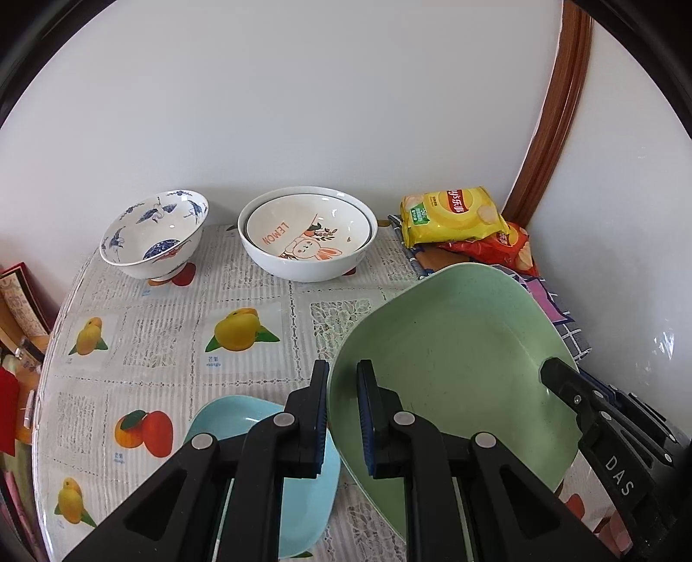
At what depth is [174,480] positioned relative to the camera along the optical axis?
0.05m

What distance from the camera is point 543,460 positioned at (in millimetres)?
106

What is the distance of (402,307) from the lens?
131 millimetres

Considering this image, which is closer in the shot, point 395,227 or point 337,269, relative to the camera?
point 337,269

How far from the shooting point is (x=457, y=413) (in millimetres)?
131

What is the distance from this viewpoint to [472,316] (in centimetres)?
15.3

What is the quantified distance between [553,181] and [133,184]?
877 mm

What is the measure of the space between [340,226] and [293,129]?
0.18 metres

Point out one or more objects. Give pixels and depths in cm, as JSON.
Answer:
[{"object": "blue-patterned bowl", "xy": [151, 235], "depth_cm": 35.4}, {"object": "table", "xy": [172, 311], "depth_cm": 30.5}, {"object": "light blue plate", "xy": [229, 419], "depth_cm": 22.3}, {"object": "green square plate", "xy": [454, 346], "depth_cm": 14.5}]

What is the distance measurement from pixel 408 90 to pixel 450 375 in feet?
1.46

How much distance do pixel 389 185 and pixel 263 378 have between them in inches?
16.05

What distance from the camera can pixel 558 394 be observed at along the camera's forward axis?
0.364ft

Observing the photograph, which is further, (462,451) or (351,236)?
(351,236)

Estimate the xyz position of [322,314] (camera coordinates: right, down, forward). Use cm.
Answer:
(-2.4, 1.7, 33.1)

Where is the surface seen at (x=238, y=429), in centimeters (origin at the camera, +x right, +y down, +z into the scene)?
(-10.0, 12.3, 22.1)

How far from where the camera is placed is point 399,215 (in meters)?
0.51

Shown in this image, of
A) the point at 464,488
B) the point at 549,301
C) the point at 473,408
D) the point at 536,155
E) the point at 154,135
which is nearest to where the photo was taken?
the point at 464,488

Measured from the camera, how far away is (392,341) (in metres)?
0.13
